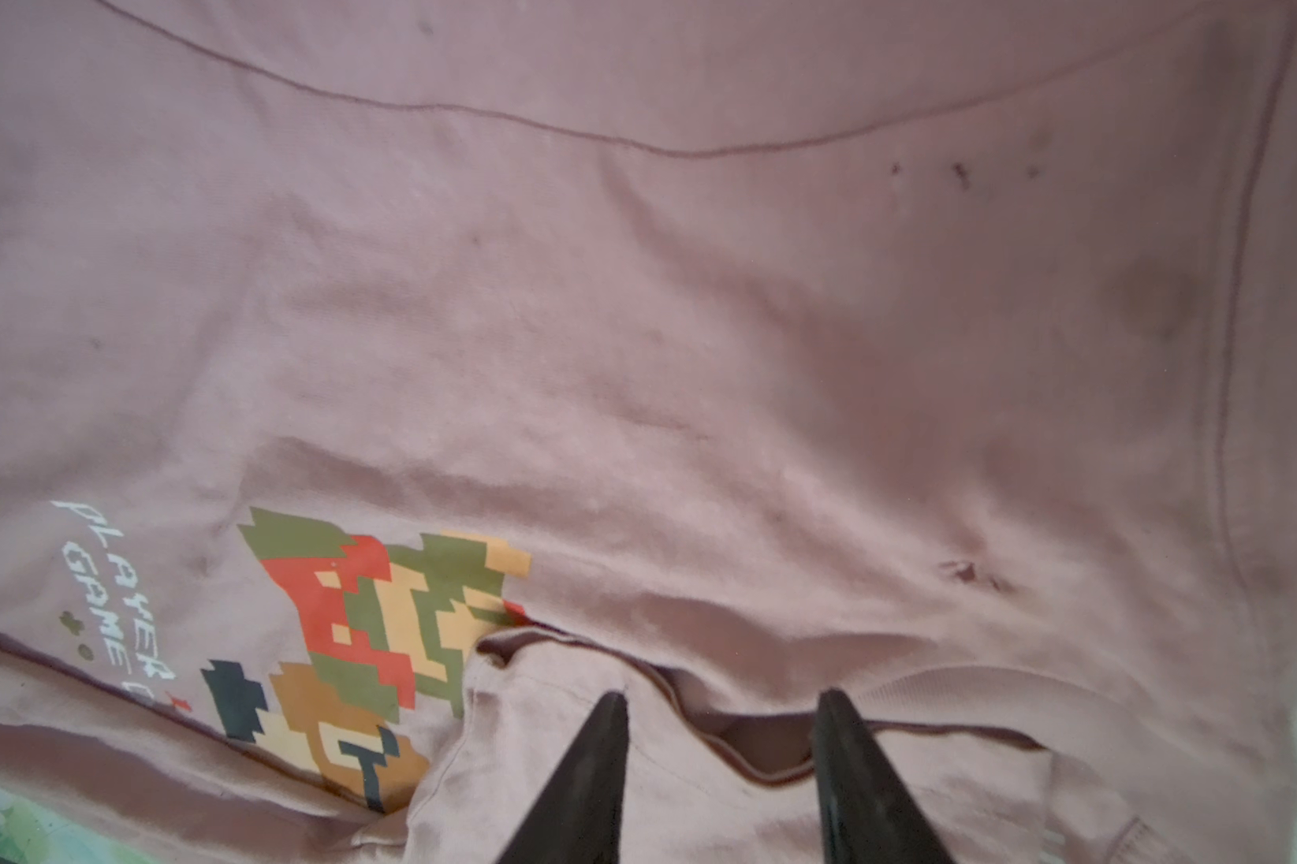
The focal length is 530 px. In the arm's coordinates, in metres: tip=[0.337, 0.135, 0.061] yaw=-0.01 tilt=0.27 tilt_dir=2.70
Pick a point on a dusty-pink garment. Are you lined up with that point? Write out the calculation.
Dusty-pink garment: pixel (707, 317)
Where the gripper would land: (762, 552)
Gap right in the image ≈ -0.014 m
Gap up in the image ≈ 0.058 m
Image right, in the arm's axes = (cos(yaw), sin(yaw)) = (cos(-0.01), sin(-0.01)) = (1.000, -0.010)
Image up, in the arm's axes = (-sin(yaw), cos(yaw)) = (0.010, 1.000)
Move = gap right × image right + gap up × image up = -0.014 × (1.000, -0.010) + 0.058 × (0.010, 1.000) = (-0.013, 0.058) m
New position = tip + move = (0.337, 0.135) + (-0.013, 0.058) = (0.324, 0.193) m
Distance to move = √((-0.013)² + 0.058²) = 0.059 m
Lined up (within 0.02 m)? 0.059 ≥ 0.02, so no
